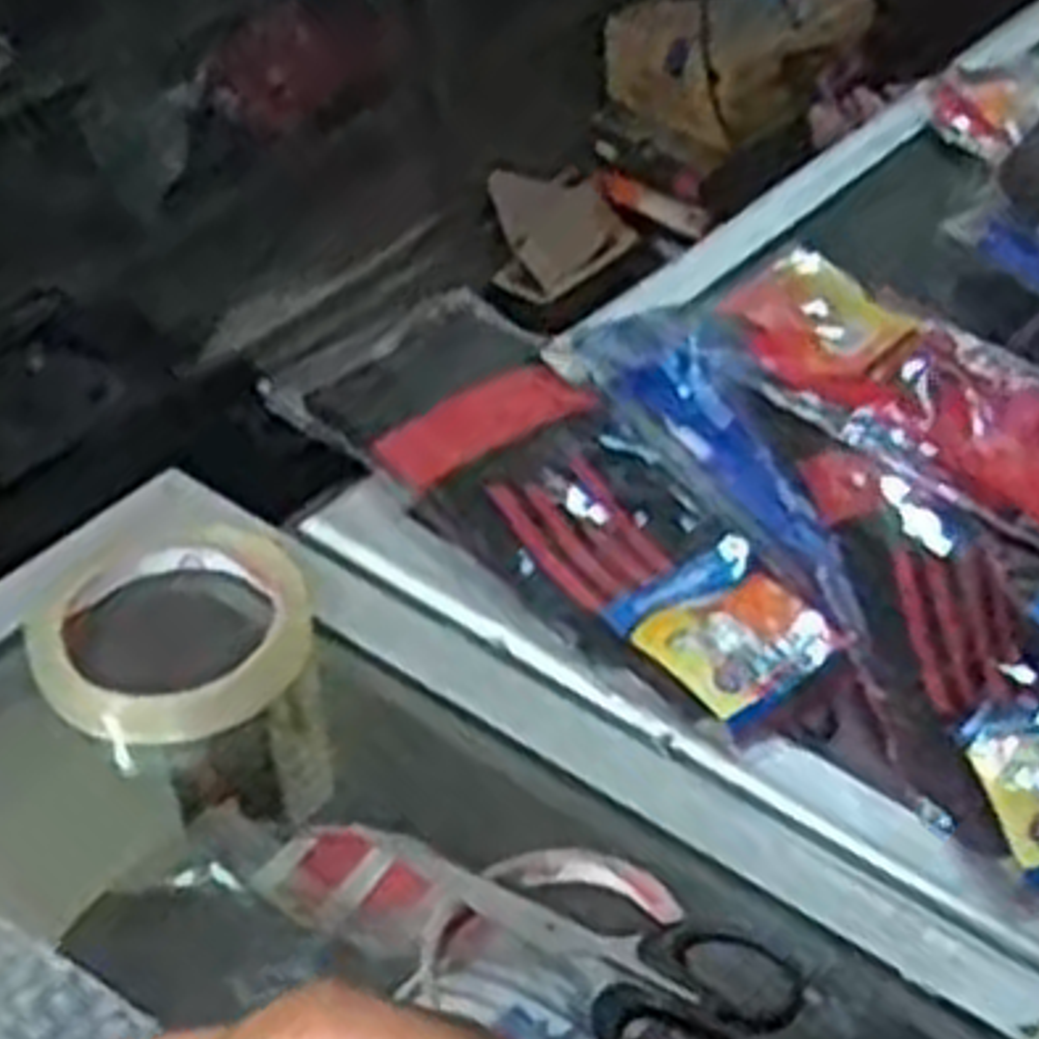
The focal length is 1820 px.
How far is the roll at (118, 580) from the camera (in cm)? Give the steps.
Edges: (23, 639), (315, 639)
Physical size ≈ 10.6 cm
Size in the image = 315 − 23 = 292 px
Distance from the camera = focal length × physical size / size in the image = 1820 × 10.6 / 292 = 66.1 cm
